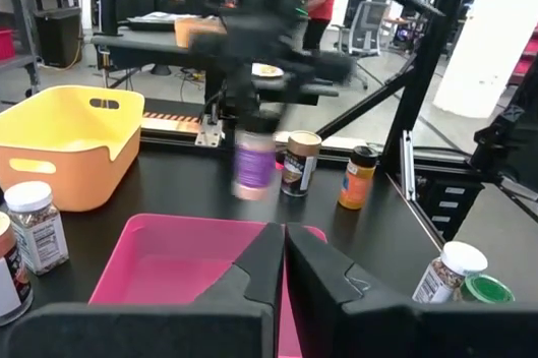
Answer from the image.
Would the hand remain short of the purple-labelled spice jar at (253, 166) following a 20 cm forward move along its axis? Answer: Yes
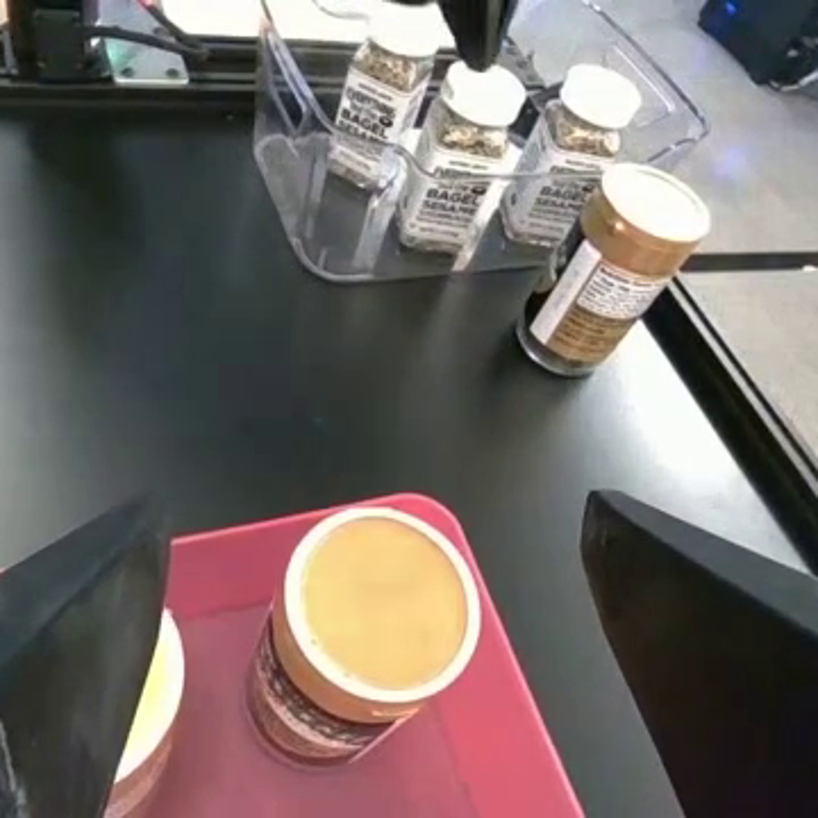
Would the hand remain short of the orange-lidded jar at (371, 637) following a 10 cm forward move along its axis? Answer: No
